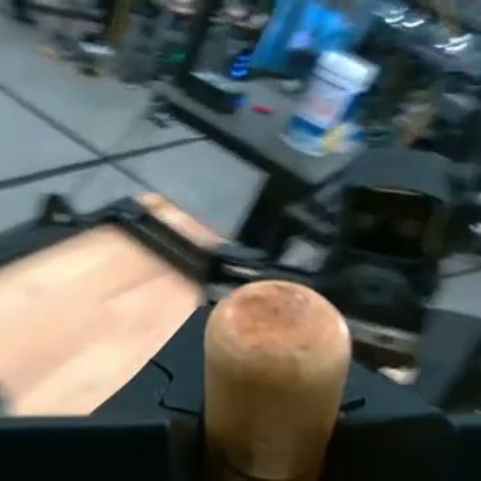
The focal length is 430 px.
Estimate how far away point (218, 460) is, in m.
0.066
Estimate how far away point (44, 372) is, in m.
0.455
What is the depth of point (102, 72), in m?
4.458
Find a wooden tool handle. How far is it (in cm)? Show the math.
Location: (263, 441)
Edge pixels: (205, 380), (345, 380)
Size in pixels = 345 - 205 = 140 px
True size: about 2.0 cm
Depth = focal length * true size / size in pixels = 430 * 2.0 / 140 = 6.1 cm
